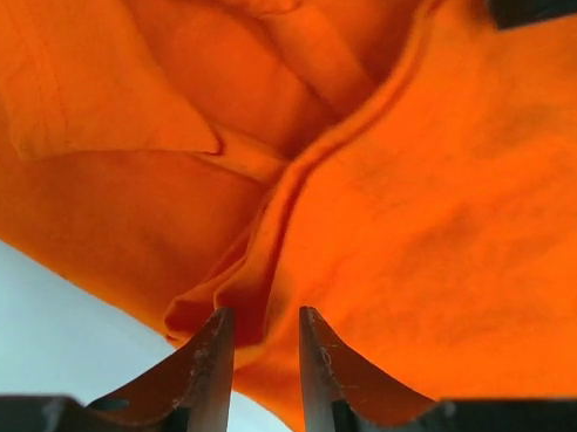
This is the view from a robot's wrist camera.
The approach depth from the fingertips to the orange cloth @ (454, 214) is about 4.1 cm.
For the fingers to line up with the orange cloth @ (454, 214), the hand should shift 7.1 cm right.
